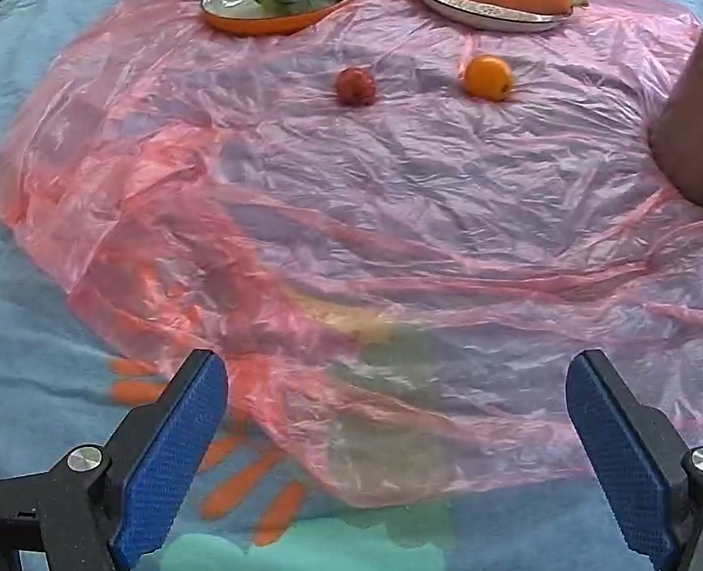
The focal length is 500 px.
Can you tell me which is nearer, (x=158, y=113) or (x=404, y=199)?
(x=404, y=199)

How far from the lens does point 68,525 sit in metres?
0.06

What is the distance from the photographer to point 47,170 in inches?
11.84

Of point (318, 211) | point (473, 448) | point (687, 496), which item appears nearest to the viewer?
point (687, 496)

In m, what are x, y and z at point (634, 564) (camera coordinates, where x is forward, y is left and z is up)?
(0.176, -0.124, -0.134)

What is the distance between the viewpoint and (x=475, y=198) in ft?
1.00

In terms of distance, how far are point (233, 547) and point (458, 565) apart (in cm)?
9.7

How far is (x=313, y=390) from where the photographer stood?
235mm

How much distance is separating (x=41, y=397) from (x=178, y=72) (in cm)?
28.7

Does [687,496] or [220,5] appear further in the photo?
[220,5]

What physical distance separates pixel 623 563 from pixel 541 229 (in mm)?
200

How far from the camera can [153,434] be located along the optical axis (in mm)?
86

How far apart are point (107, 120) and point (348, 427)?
279 millimetres

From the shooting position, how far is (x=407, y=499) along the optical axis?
8.09 inches

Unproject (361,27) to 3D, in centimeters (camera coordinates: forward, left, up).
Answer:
(41.9, -0.6, 23.8)

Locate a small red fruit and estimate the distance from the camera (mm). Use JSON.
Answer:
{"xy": [355, 88], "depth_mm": 359}

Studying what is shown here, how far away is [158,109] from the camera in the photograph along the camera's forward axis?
34.8 centimetres

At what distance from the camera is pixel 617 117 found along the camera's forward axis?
35.6cm
